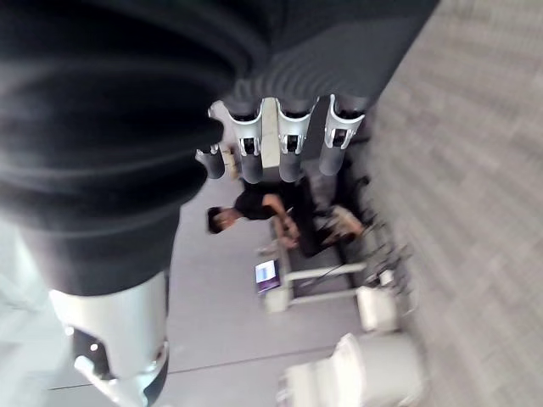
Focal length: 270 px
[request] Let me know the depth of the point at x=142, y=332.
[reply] The camera is separated from the point at x=142, y=332 by 94 mm.
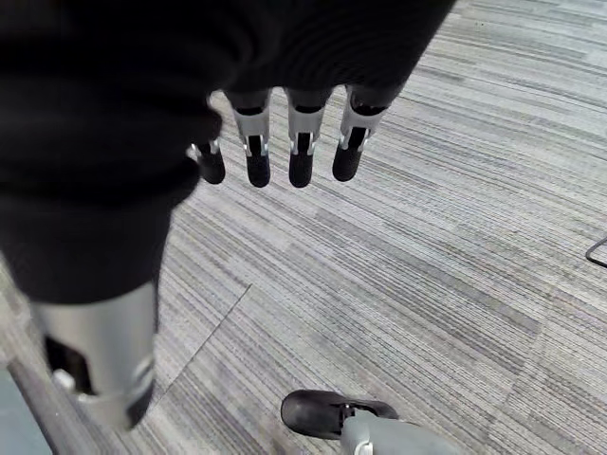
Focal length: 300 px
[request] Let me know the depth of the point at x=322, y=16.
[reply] The camera is separated from the point at x=322, y=16 by 64 mm.
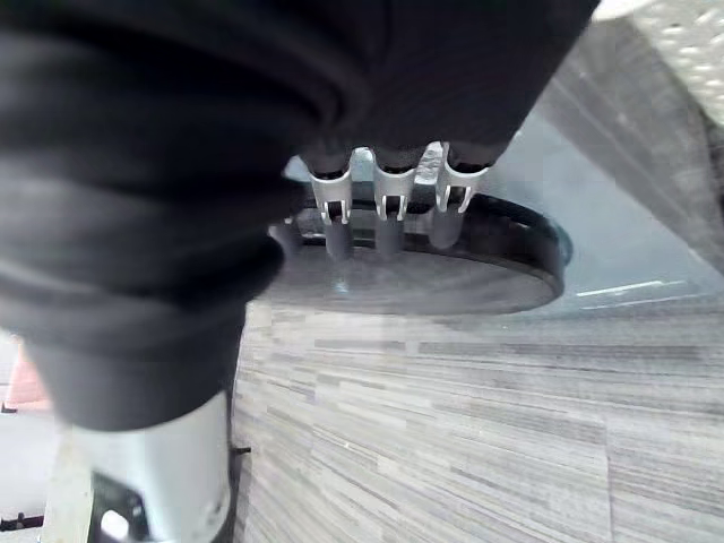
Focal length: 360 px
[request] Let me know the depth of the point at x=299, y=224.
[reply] The camera is separated from the point at x=299, y=224 by 233 mm.
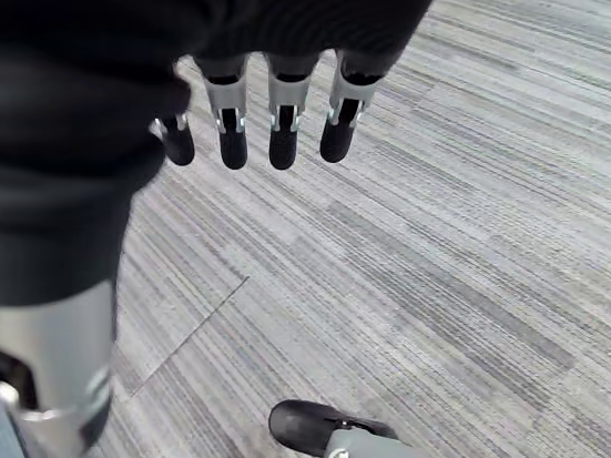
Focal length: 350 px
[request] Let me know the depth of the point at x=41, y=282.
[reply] The camera is separated from the point at x=41, y=282 by 65 mm.
